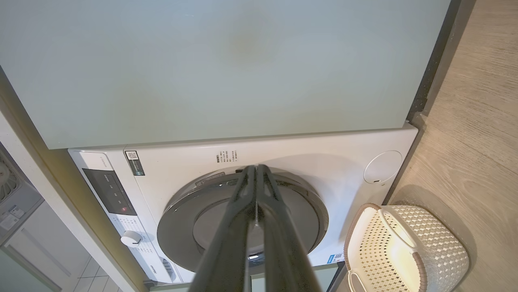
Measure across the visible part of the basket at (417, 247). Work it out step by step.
True span: about 29.3 cm
Edge pixels: (344, 247), (463, 247)
Span in pixels = 463 - 344 = 119 px
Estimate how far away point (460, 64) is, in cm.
38.5
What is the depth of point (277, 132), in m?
0.409
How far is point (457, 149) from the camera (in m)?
0.400
